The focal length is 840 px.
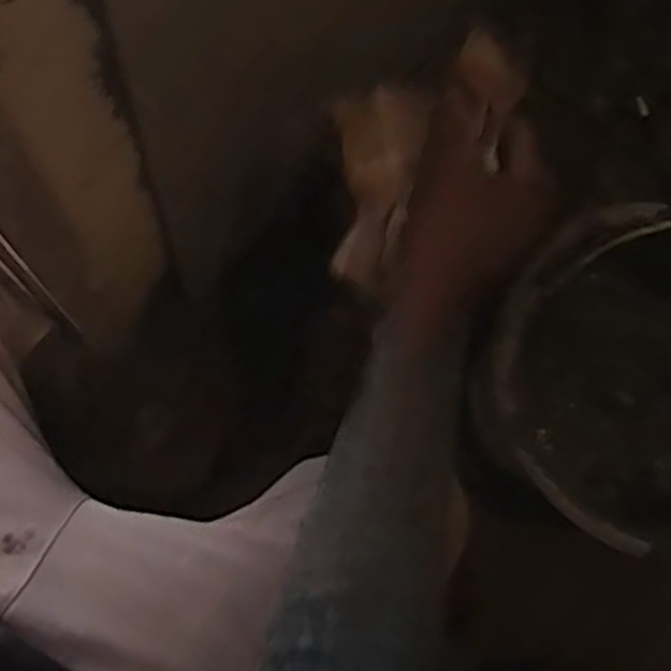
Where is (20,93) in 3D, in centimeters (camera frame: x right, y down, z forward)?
(-15.6, -12.0, 39.1)

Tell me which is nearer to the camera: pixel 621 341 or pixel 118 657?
pixel 118 657

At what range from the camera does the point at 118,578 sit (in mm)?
576

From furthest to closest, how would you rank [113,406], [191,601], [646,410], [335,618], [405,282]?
[113,406] → [646,410] → [191,601] → [405,282] → [335,618]

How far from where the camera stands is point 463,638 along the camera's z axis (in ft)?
2.460

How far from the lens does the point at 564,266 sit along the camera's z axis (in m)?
0.672

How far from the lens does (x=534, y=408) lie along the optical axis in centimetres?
81.4

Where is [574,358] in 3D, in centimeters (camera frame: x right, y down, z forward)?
(21.6, 1.9, 81.1)

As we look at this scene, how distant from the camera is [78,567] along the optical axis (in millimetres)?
573

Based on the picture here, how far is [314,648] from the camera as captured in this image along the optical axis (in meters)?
0.445

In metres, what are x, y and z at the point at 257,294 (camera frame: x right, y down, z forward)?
(-0.087, -0.045, 0.905)

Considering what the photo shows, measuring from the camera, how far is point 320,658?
441 mm

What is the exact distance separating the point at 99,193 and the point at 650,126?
716mm

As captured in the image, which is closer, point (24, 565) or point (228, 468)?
point (24, 565)

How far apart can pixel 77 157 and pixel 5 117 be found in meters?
0.097

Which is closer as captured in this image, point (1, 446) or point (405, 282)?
point (405, 282)

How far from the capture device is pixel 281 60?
2.793 ft

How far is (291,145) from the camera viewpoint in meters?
0.882

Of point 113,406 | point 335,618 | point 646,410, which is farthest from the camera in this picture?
point 113,406

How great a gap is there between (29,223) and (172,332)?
41.3 centimetres

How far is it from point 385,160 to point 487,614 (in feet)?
1.396

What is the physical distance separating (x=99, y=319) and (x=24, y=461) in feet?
0.511

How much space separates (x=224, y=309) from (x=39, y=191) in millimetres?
435
